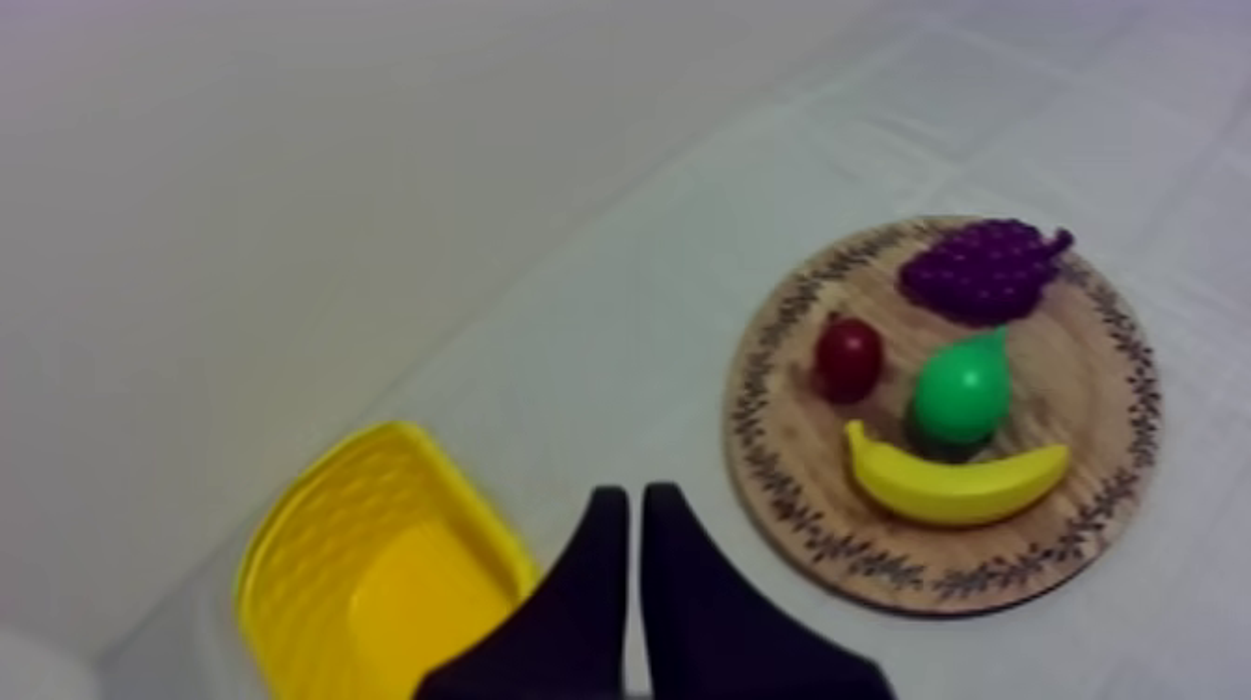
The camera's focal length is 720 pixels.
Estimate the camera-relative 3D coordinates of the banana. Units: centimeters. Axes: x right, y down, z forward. (19.7, 8.5, 40.7)
